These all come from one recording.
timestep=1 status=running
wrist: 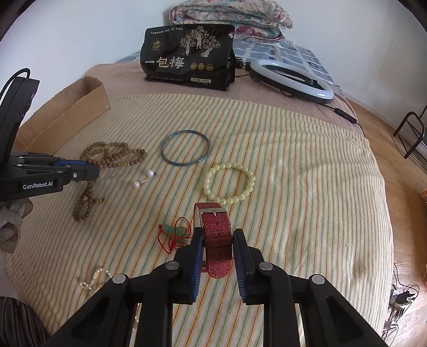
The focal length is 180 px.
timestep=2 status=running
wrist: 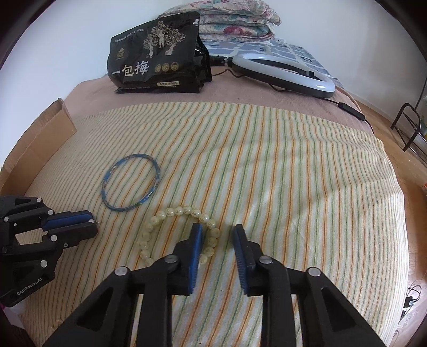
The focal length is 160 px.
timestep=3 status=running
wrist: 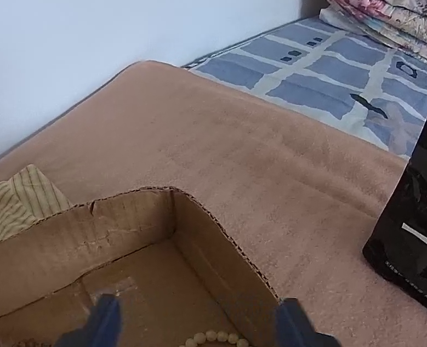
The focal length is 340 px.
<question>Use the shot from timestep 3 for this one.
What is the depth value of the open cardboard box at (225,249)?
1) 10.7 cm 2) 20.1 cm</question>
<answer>2) 20.1 cm</answer>
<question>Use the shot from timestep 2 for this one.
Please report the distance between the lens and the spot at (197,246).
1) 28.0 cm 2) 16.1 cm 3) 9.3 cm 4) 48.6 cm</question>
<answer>3) 9.3 cm</answer>
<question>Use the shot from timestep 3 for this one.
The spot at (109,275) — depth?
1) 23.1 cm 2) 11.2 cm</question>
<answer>1) 23.1 cm</answer>
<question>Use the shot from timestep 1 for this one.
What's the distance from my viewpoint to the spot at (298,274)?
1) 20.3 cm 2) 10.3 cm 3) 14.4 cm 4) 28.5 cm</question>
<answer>3) 14.4 cm</answer>
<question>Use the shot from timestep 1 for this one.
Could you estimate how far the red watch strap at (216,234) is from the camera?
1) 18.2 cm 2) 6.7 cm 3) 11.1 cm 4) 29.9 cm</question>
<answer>3) 11.1 cm</answer>
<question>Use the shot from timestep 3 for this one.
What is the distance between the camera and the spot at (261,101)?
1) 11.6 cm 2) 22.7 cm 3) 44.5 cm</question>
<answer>3) 44.5 cm</answer>
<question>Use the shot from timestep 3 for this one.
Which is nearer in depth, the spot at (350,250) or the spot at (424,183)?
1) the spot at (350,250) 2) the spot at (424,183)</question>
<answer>2) the spot at (424,183)</answer>
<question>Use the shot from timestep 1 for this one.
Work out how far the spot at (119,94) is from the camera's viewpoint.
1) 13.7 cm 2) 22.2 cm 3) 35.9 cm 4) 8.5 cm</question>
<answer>3) 35.9 cm</answer>
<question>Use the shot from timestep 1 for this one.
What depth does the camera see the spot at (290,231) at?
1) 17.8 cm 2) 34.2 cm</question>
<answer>1) 17.8 cm</answer>
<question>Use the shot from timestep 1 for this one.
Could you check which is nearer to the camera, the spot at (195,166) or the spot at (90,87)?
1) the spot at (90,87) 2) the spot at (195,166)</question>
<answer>2) the spot at (195,166)</answer>
